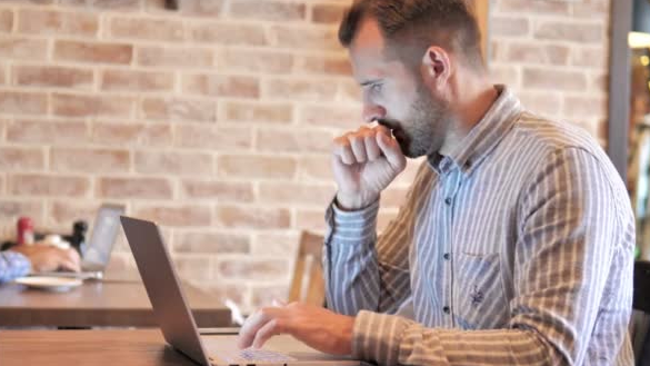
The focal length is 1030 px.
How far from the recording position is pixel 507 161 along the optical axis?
1.66 m

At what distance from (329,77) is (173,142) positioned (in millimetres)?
618

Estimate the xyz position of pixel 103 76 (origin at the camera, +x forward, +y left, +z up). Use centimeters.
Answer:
(366, 78, 38)

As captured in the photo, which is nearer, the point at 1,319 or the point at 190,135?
the point at 1,319

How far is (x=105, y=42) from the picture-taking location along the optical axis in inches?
144

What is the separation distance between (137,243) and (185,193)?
2.16 meters

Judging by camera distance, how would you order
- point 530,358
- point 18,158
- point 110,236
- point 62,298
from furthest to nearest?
point 18,158 → point 110,236 → point 62,298 → point 530,358

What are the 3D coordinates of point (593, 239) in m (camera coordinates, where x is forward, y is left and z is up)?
(1.46, -0.38, -0.08)

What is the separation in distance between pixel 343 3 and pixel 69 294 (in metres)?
1.75

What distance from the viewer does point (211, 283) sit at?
3749mm

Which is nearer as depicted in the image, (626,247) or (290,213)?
(626,247)

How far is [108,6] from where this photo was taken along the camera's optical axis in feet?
12.0

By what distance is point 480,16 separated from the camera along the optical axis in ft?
12.6

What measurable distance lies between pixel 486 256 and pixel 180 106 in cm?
225

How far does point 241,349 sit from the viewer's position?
153cm

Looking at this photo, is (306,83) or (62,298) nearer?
(62,298)

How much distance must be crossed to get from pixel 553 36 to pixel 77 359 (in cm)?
288

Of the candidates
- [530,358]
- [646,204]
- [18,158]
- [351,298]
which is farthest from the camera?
[646,204]

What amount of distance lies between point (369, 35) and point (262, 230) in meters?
2.09

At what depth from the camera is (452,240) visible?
1738 mm

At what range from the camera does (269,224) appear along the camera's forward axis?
378cm

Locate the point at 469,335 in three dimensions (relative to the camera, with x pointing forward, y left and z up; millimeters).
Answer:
(1416, -198, -209)

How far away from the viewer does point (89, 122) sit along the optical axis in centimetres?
366
